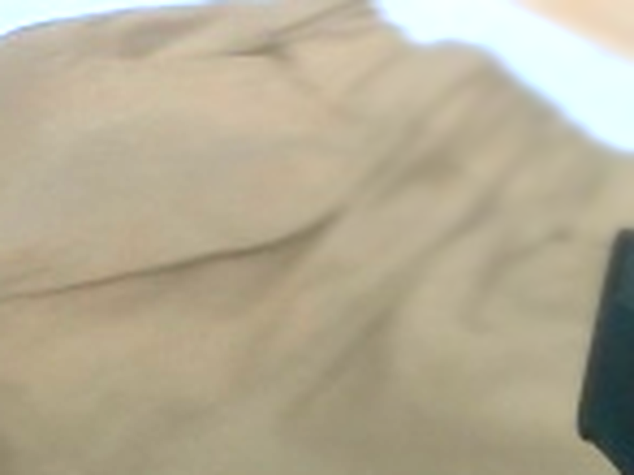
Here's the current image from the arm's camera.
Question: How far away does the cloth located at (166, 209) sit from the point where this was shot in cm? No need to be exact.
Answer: Maybe 25 centimetres.

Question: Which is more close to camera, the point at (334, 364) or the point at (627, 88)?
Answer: The point at (334, 364), it seems.

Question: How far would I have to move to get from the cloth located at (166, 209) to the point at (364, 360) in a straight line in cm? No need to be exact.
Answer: Estimated: 7 centimetres.

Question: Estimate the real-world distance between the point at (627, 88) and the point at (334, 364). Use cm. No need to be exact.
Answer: Best guess: 15 centimetres.

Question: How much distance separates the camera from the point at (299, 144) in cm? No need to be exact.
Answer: I'd estimate 28 centimetres.

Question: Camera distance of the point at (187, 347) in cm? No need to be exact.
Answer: 23 centimetres, roughly.

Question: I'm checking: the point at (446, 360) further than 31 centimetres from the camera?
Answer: no

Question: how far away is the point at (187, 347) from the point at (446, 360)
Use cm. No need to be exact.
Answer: Somewhere around 6 centimetres.

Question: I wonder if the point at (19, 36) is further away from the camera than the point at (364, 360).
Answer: yes

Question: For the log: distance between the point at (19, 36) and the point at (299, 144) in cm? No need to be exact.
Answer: roughly 11 centimetres

